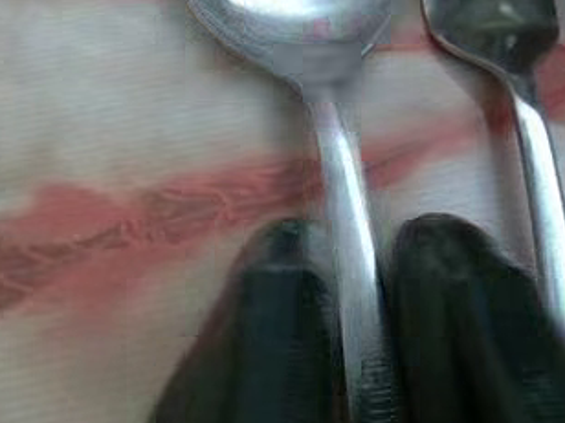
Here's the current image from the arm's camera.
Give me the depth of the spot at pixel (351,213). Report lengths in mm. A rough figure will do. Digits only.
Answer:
110
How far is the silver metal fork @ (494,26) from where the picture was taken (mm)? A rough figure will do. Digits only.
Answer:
126
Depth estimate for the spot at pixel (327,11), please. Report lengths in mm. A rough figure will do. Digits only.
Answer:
128
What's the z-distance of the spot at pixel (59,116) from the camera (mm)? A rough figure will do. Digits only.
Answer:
125
